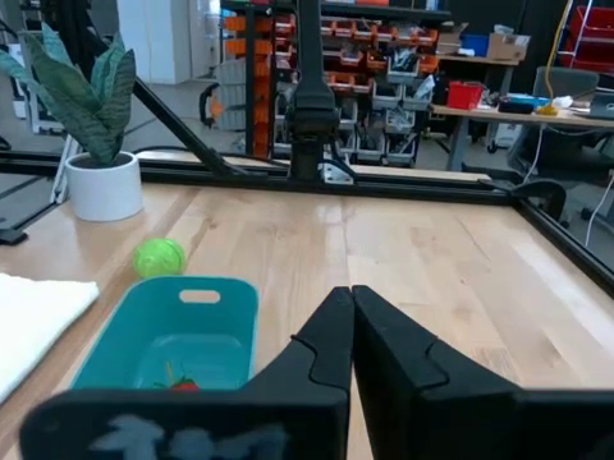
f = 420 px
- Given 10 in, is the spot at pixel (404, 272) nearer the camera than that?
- no
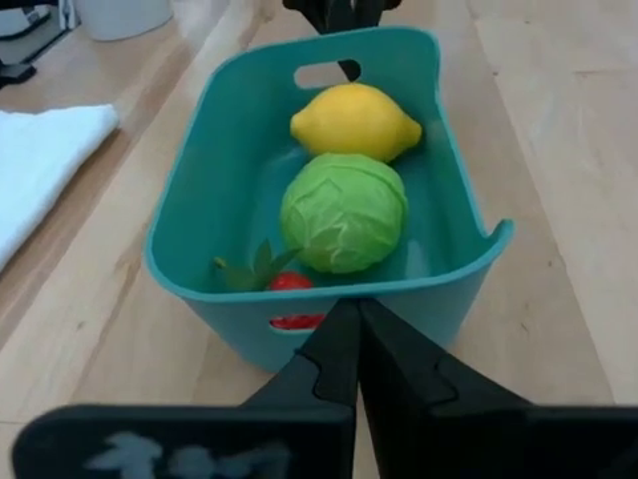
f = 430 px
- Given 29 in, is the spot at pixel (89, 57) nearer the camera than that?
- yes
